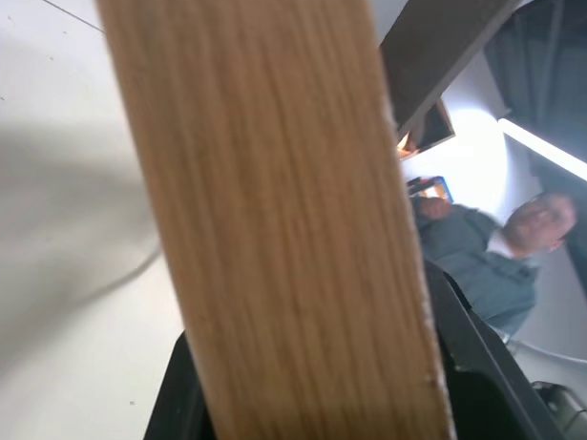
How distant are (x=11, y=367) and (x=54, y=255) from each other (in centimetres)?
6.5

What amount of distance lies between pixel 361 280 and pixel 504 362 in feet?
0.10

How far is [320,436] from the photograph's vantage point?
0.06 metres

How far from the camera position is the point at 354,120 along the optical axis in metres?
0.06

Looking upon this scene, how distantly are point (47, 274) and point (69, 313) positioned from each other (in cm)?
2.4

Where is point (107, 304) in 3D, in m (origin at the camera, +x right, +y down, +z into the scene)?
(-0.113, 0.052, 0.225)

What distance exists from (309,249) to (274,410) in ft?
0.09

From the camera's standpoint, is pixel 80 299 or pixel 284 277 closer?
pixel 284 277

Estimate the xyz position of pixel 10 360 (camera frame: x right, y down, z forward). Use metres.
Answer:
(-0.127, 0.063, 0.165)

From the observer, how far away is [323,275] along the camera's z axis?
0.06 metres

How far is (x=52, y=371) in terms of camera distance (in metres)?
0.18

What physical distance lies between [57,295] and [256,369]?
7.40 inches

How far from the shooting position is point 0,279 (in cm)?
17.7

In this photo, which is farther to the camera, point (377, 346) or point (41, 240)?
point (41, 240)

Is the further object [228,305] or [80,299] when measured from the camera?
[80,299]

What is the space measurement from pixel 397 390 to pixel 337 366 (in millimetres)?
10

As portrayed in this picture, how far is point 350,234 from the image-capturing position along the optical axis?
5.7cm

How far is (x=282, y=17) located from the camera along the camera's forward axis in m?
0.06

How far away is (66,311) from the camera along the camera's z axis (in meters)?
0.20

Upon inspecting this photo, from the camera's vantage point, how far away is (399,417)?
2.30 inches

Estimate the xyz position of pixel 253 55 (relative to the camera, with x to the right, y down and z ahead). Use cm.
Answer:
(-0.6, -2.4, 5.6)
